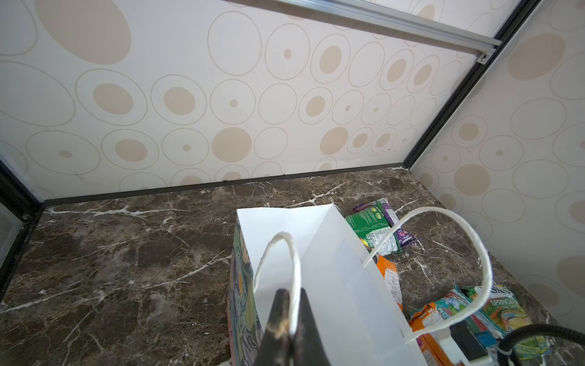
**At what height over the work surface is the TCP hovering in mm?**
Approximately 338 mm.

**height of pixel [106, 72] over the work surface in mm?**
Approximately 254 mm.

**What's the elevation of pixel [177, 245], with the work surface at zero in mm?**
Approximately 0 mm.

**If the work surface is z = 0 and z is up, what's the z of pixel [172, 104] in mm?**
Approximately 202 mm.

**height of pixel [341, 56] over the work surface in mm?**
Approximately 331 mm.

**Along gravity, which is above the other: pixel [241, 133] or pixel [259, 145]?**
Pixel [241, 133].

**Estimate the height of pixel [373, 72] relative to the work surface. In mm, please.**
Approximately 308 mm.

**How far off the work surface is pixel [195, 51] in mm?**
Approximately 301 mm.

